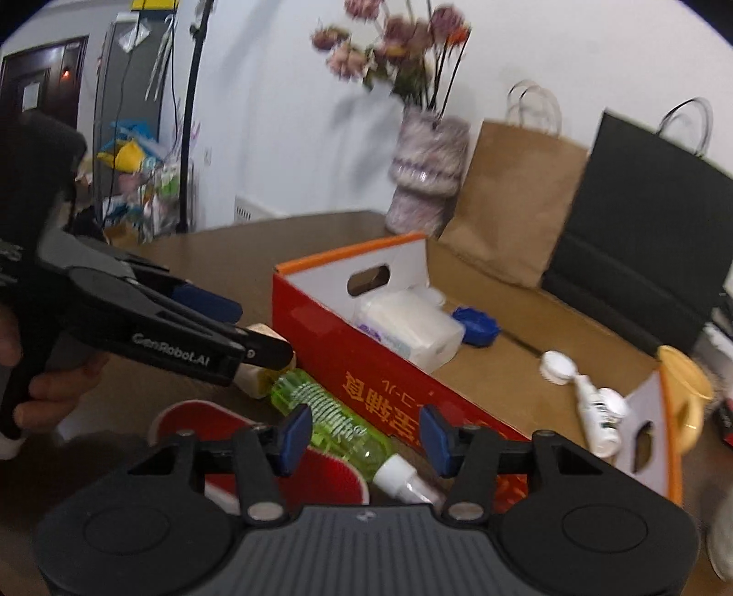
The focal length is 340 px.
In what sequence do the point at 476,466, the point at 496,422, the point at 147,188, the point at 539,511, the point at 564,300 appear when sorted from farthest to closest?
the point at 147,188 → the point at 564,300 → the point at 496,422 → the point at 476,466 → the point at 539,511

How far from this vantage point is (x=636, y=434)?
230mm

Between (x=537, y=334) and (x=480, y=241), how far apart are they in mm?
244

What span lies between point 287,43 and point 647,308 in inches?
47.52

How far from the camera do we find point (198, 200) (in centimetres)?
159.1

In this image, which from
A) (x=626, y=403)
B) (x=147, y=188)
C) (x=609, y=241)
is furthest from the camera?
(x=147, y=188)

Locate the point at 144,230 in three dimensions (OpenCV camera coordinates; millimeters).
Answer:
(-1279, -576, 1583)

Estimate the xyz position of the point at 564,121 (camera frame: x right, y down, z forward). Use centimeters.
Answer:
(33.1, -35.5, 42.5)

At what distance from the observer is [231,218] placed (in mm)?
1349

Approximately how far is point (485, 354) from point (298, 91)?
0.962 meters

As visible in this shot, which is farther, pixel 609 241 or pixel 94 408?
pixel 609 241

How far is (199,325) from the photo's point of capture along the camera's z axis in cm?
13.9

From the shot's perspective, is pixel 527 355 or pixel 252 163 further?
pixel 252 163

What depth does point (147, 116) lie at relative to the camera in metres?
1.849

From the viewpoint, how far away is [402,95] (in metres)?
0.504

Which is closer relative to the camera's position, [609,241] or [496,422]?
[496,422]

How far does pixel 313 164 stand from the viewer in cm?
89.7

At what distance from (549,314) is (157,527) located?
387 mm

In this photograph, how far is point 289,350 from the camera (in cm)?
19.7

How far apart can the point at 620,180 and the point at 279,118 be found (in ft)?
3.303

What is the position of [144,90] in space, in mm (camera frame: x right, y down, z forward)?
(-1726, -1857, 1692)

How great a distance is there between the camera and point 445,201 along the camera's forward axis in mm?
588

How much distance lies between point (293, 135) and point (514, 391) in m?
0.977
